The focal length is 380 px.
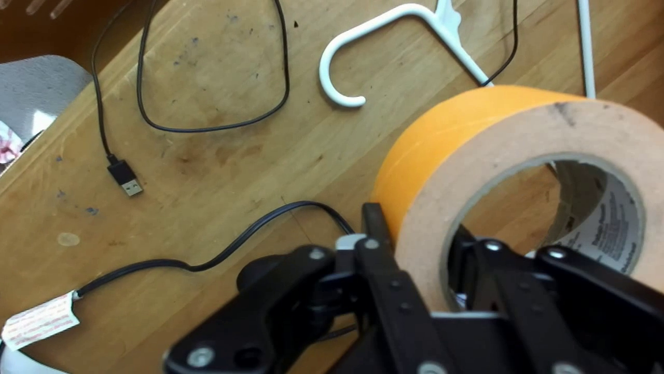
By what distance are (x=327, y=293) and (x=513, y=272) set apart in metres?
0.054

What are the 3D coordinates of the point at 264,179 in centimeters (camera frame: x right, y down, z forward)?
(-6.4, -0.8, 34.6)

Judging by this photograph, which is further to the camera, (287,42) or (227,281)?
(227,281)

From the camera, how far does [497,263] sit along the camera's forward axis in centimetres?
11.5

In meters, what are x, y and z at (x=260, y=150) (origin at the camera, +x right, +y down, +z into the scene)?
(-0.065, -0.033, 0.335)

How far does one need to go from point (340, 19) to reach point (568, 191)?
0.212 metres

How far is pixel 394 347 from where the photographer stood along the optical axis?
2.93 inches

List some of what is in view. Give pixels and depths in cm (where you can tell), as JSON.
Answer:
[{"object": "tape", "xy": [422, 151], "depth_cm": 14.1}, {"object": "hanger", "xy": [357, 34]}]

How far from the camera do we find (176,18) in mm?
282

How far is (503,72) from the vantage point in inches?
13.57

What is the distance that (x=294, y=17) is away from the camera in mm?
295

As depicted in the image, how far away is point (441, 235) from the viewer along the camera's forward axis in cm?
13.3

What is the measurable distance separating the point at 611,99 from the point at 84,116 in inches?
18.77

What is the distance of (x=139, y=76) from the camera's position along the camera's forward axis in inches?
11.29

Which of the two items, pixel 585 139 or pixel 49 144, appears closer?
pixel 585 139

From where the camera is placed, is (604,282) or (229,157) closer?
(604,282)

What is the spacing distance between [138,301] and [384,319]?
0.363m

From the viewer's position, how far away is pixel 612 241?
0.487ft
